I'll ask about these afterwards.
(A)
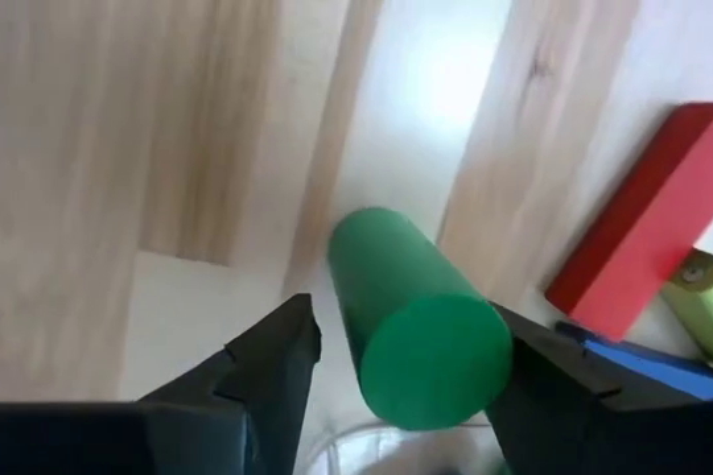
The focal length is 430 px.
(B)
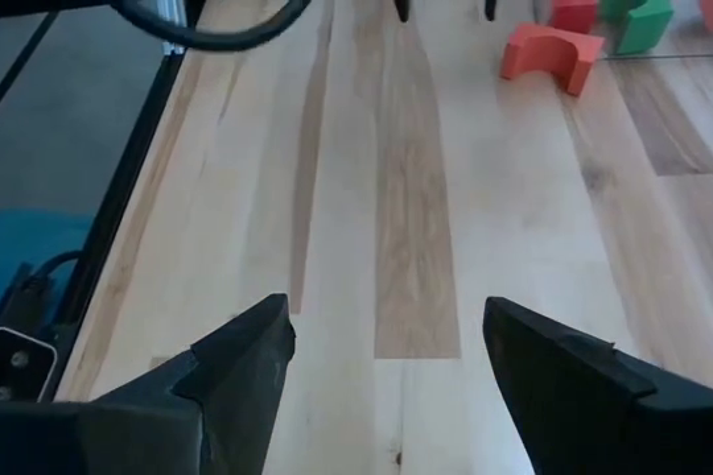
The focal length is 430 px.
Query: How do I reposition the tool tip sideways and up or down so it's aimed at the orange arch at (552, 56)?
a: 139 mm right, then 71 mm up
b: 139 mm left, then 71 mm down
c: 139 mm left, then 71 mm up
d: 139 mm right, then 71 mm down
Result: a
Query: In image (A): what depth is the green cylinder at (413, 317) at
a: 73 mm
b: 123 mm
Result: a
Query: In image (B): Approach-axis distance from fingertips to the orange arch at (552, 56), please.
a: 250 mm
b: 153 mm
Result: a
